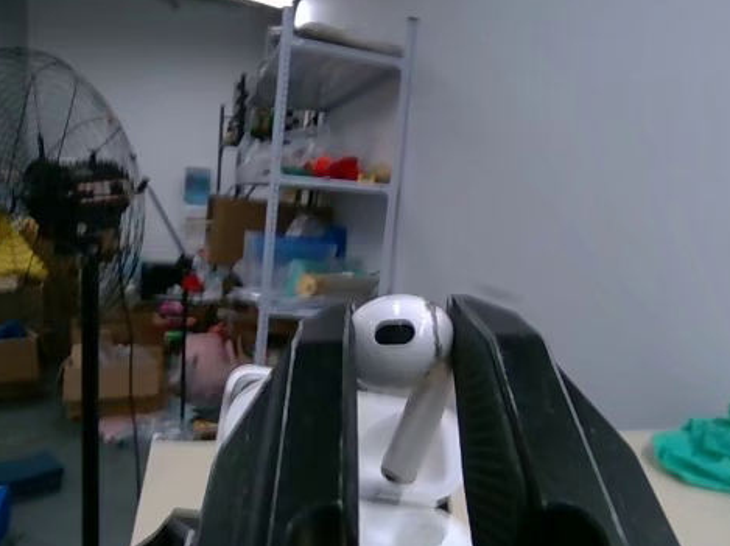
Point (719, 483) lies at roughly 70 centimeters from the camera.
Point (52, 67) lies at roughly 106 centimeters from the camera.
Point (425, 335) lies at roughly 9 centimeters from the camera.
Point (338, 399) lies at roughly 7 centimeters from the camera.
